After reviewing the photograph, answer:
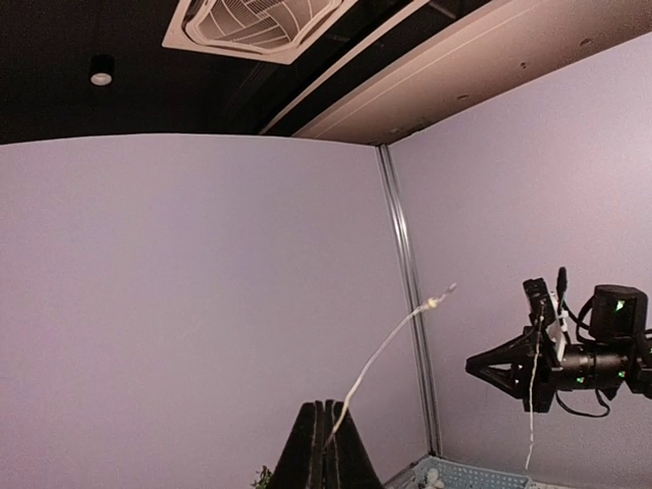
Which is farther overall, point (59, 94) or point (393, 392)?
point (59, 94)

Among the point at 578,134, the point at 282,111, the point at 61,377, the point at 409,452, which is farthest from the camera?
the point at 282,111

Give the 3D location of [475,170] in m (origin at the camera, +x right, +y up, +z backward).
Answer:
(0.368, 0.167, -0.773)

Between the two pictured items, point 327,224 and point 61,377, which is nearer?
point 61,377

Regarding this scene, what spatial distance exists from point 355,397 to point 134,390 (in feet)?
1.66

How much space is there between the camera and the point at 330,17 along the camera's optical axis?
5.909 ft

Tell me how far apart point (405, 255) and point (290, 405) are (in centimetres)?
50.7

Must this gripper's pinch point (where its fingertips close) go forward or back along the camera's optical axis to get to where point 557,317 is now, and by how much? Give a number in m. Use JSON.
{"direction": "forward", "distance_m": 0.206}

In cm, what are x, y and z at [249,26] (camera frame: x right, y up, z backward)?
(-42.8, 123.7, -173.2)

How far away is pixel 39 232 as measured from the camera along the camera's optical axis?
462 mm

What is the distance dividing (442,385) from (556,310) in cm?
68.9

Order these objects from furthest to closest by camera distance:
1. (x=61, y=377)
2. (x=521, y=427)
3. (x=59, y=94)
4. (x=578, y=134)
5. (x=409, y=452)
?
(x=59, y=94), (x=409, y=452), (x=521, y=427), (x=578, y=134), (x=61, y=377)

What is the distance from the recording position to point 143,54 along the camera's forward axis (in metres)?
1.90

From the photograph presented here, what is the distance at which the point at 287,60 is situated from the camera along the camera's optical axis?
2202 millimetres

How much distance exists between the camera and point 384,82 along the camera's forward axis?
8.568ft

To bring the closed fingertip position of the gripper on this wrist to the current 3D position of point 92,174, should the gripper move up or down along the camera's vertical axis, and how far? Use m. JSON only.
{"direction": "up", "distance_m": 0.170}

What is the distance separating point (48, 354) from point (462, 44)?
272.5 centimetres

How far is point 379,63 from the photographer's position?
2.58m

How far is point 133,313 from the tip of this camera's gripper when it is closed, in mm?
566

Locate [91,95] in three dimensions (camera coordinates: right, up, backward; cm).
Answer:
(-177.1, 110.6, -209.5)

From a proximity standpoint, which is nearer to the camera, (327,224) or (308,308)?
(308,308)

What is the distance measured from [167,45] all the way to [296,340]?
6.120ft

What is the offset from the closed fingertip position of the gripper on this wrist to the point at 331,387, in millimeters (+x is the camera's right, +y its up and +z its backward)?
(20, -290, -661)

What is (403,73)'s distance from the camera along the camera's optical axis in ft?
8.18

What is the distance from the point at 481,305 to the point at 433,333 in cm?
17.9

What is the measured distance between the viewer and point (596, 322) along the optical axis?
11.98 inches

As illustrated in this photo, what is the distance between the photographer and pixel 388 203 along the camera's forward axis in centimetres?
96.4
